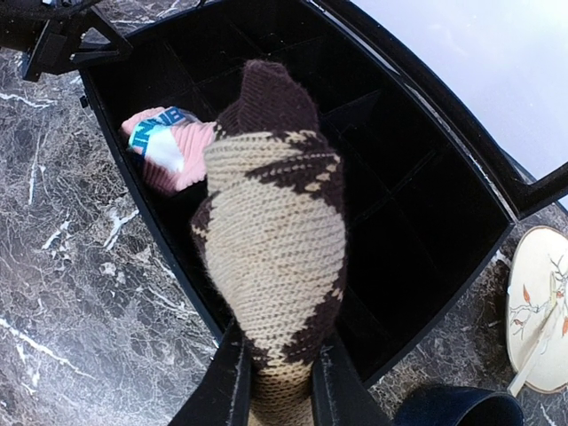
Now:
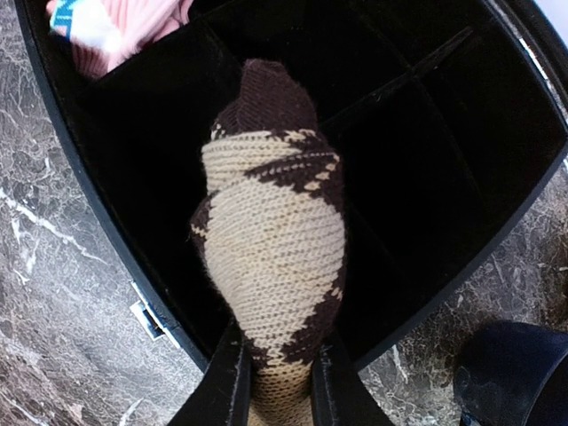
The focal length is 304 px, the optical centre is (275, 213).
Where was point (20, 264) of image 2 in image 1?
[27, 379]
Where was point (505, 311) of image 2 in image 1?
[432, 376]
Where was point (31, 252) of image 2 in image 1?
[35, 370]
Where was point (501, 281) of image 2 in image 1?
[422, 354]
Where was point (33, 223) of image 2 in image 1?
[34, 348]
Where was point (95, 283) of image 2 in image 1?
[88, 393]
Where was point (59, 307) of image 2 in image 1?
[61, 411]
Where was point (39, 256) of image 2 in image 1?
[42, 373]
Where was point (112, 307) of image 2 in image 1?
[103, 410]
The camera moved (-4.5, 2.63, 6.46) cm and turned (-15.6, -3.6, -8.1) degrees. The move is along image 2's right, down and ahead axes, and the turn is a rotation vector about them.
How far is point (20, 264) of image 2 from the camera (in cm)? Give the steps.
In image 1: (27, 379)
Lens distortion: too large to triangulate
Depth ≈ 16.8 cm
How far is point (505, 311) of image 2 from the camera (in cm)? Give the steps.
In image 1: (432, 376)
Lens distortion: too large to triangulate
Depth ≈ 19.2 cm
